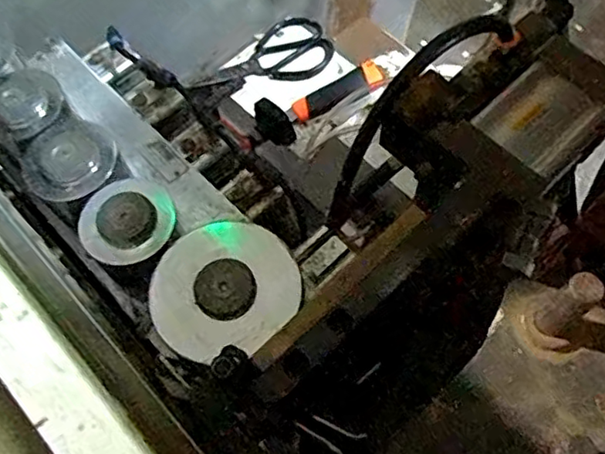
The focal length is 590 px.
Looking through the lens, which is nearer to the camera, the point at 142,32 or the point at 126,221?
the point at 126,221

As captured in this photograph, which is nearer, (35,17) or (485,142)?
(485,142)

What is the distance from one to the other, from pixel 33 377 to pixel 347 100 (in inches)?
24.70

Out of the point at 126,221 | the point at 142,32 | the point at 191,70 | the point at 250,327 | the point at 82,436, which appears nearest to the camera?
the point at 82,436

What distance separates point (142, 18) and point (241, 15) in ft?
0.49

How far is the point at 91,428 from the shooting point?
0.18 meters

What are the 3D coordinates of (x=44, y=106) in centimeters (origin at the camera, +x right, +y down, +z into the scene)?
(-20.0, -9.4, 45.9)

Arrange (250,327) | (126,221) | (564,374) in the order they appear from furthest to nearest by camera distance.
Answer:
(126,221)
(250,327)
(564,374)

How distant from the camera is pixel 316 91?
2.535 feet

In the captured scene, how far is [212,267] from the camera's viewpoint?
38.3cm

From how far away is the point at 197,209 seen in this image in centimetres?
49.4

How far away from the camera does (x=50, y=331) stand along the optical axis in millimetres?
198

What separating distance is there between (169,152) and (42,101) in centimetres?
11.0

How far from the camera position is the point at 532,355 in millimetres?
314

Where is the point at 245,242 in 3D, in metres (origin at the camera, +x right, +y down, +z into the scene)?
(-0.038, 0.010, 0.389)

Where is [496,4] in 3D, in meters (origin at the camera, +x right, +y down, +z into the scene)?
(0.569, -0.653, 1.740)

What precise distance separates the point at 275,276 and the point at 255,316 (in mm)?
28

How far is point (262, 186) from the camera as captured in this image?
1.681 feet

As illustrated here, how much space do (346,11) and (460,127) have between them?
1.949 feet

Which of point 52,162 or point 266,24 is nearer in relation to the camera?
point 52,162

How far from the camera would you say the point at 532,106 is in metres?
0.43

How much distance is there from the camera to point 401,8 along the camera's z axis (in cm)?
104.8

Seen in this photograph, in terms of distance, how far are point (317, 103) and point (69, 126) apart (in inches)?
15.26
